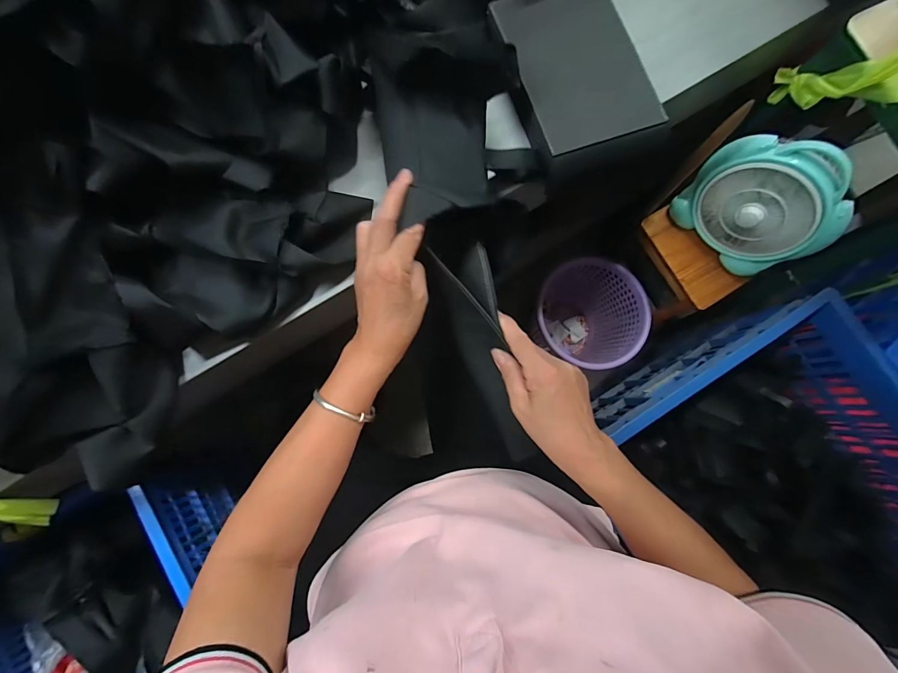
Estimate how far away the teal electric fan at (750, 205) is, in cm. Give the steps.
Endpoints: (669, 206), (855, 206)
Physical span ≈ 33.6 cm
Span in the image = 855 - 669 = 186 px
Focal length ≈ 390 px
Distance = focal length * physical span / span in the image = 390 * 33.6 / 186 = 70.5 cm
